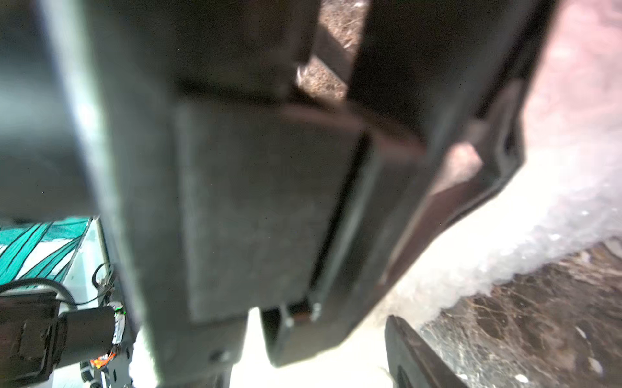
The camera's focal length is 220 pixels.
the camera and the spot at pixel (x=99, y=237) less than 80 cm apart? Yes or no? Yes
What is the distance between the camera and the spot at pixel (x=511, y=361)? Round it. Roughly 11 cm from the viewpoint.
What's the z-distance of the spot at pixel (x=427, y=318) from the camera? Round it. It's 13 cm away.
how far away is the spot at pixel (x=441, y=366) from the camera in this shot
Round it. Roughly 6 cm.
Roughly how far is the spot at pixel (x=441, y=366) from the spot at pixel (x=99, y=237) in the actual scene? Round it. Looks like 58 cm.
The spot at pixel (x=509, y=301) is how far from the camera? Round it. Around 11 cm.
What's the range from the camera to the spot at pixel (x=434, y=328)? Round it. Estimated at 13 cm.
